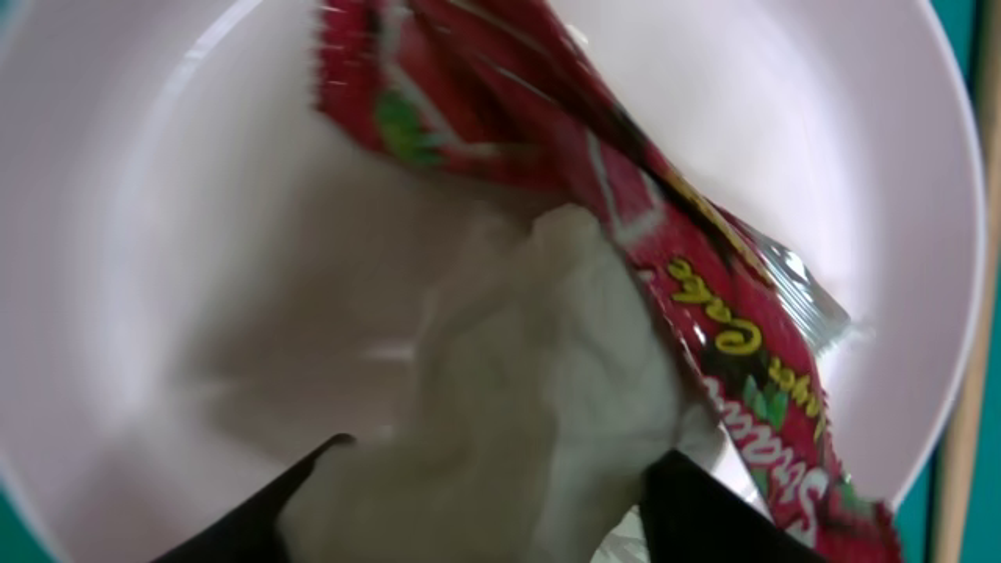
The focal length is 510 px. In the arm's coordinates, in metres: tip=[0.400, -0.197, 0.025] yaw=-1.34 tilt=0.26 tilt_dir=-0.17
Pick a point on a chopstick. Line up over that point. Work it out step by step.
Chopstick: pixel (957, 462)
Where the gripper would land: (496, 462)
Offset right in the picture ~ 0.125 m
Offset up in the picture ~ -0.020 m
Picture right, in the arm's axes = (cos(yaw), sin(yaw)) = (cos(-1.34), sin(-1.34)) = (0.229, -0.973)
Picture up, in the arm's axes = (-sin(yaw), cos(yaw)) = (0.973, 0.229)
Move = offset right * picture right + offset up * picture up = 0.125 * (0.229, -0.973) + (-0.020) * (0.973, 0.229) = (0.009, -0.126) m
Target = tip + move = (0.400, -0.197) + (0.009, -0.126) = (0.409, -0.323) m
Length of the move = sqrt(0.009**2 + (-0.126)**2) = 0.126 m
Lined up before moving (within 0.02 m)? 0.126 >= 0.02, so no
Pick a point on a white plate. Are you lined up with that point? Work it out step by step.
White plate: pixel (204, 219)
Where the gripper would land: (496, 462)
Offset right in the picture ~ -0.056 m
Offset up in the picture ~ 0.044 m
Picture right, in the arm's axes = (cos(yaw), sin(yaw)) = (cos(-1.34), sin(-1.34)) = (0.229, -0.973)
Picture up, in the arm's axes = (-sin(yaw), cos(yaw)) = (0.973, 0.229)
Move = offset right * picture right + offset up * picture up = -0.056 * (0.229, -0.973) + 0.044 * (0.973, 0.229) = (0.030, 0.065) m
Target = tip + move = (0.400, -0.197) + (0.030, 0.065) = (0.430, -0.132) m
Length of the move = sqrt(0.030**2 + 0.065**2) = 0.072 m
Lined up (within 0.02 m)? 0.072 >= 0.02, so no
